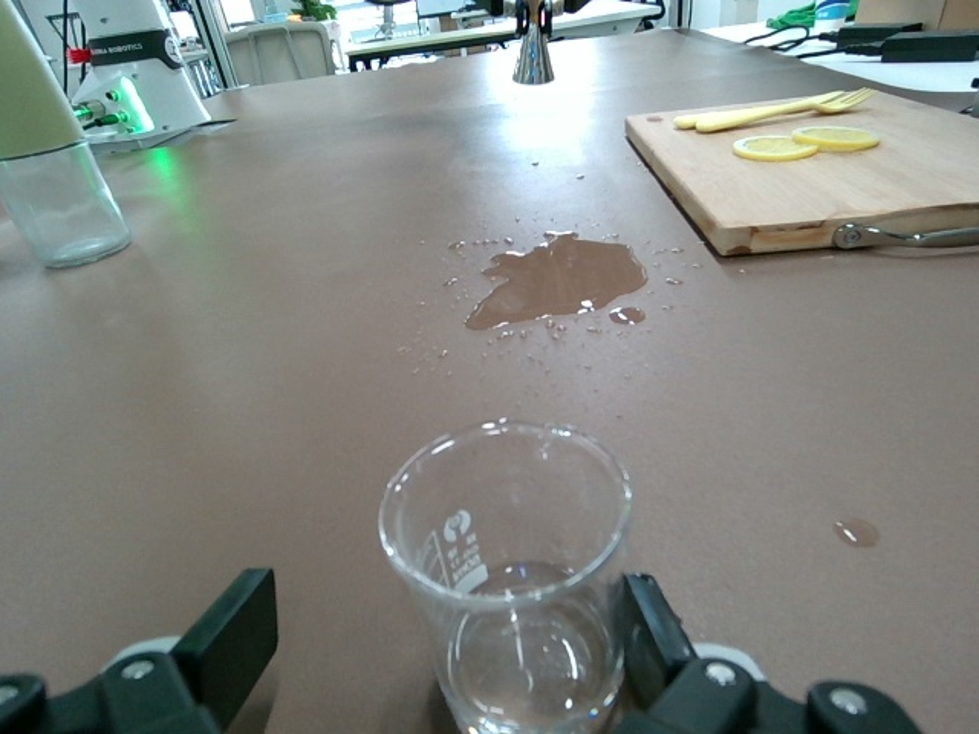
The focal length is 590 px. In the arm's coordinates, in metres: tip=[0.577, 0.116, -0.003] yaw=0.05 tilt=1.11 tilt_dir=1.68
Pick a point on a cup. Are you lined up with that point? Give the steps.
Cup: at (508, 572)
Where the gripper would land if it went straight down: (459, 604)
Error right in the picture ≈ 0.014 m
Error up in the picture ≈ 0.009 m
Picture right, in the arm's axes = (cos(yaw), sin(yaw)) = (cos(0.05), sin(0.05)) = (0.999, 0.050)
Picture up, in the arm's axes = (-sin(yaw), cos(yaw)) = (-0.050, 0.999)
Move = error right * picture right + error up * picture up = 0.014 * (0.999, 0.050) + 0.009 * (-0.050, 0.999) = (0.014, 0.010) m
Target = tip + move = (0.577, 0.116) + (0.014, 0.010) = (0.591, 0.126) m
Distance to move = sqrt(0.014^2 + 0.010^2) = 0.017 m
Lined up (within 0.02 m)? 0.017 < 0.02, so yes
